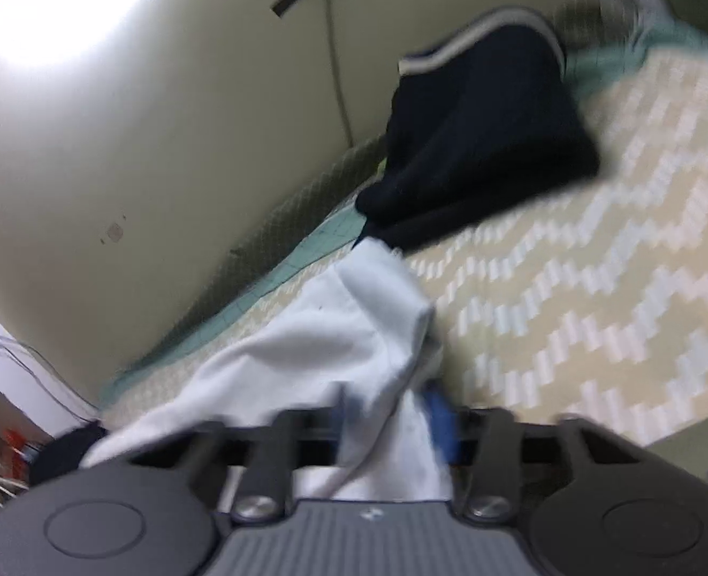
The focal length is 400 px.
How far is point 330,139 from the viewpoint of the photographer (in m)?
0.45

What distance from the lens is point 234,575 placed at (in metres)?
0.04

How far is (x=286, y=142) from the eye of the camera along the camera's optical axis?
45.3 centimetres

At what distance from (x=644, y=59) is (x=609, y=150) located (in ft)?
0.41

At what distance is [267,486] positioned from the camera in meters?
0.06

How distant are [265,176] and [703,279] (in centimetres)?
47.0

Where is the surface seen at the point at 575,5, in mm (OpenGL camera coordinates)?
(221, 293, -282)

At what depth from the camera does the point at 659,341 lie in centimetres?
8.4

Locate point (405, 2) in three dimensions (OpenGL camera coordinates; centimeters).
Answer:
(5.1, 31.3, -35.0)

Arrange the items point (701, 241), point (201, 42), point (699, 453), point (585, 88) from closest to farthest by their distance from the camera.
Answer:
1. point (699, 453)
2. point (701, 241)
3. point (585, 88)
4. point (201, 42)

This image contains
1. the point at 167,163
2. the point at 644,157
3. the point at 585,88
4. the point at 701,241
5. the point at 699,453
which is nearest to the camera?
the point at 699,453

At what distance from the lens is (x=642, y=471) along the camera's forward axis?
5.3cm

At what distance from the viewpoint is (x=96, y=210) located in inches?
20.75

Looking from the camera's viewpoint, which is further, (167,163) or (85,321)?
(85,321)

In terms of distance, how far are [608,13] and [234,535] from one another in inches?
17.88

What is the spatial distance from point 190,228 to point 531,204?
18.88 inches

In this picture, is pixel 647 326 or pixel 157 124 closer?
pixel 647 326

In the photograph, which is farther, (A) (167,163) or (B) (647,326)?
(A) (167,163)

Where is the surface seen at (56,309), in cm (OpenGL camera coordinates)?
(-62.0, -3.9, -65.5)

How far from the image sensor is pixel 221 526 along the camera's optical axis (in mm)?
52

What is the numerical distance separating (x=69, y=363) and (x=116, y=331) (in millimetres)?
241

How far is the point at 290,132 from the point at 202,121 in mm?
118

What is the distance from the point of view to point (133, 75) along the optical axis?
410 millimetres
